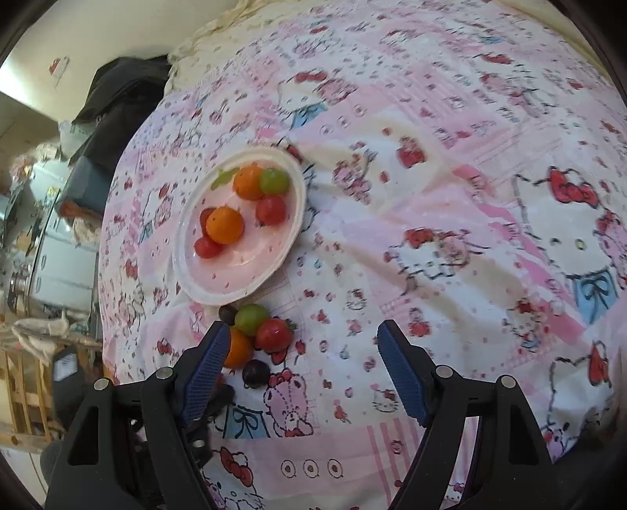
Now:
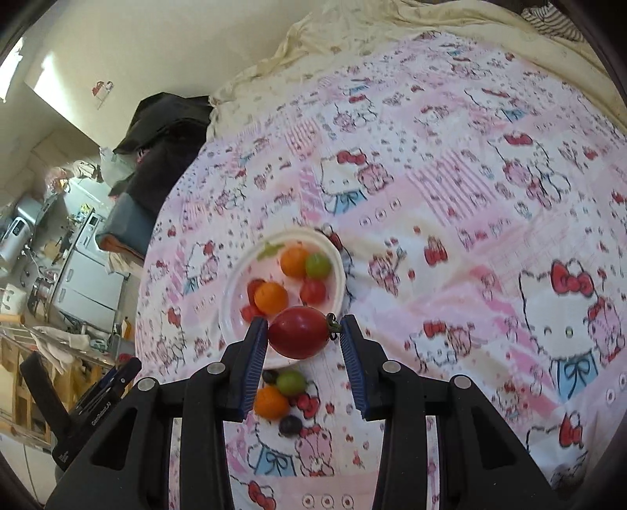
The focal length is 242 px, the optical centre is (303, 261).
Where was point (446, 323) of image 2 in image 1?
[433, 230]
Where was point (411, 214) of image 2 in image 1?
[379, 116]
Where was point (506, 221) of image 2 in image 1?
[490, 123]
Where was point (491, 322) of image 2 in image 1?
[489, 228]
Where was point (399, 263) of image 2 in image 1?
[369, 166]
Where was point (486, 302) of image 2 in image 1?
[478, 206]
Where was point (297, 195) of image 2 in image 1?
[252, 120]
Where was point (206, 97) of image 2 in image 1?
[165, 56]
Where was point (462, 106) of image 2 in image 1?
[432, 30]
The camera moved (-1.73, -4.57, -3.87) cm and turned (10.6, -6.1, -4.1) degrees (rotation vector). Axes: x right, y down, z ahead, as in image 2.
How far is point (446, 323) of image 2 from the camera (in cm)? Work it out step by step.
Match in image 1: (433, 230)
Lens distortion: too large to triangulate
Depth ≈ 19.6 cm
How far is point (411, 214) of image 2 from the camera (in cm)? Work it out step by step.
Match in image 1: (379, 116)
Lens distortion: too large to triangulate
Depth ≈ 25.9 cm
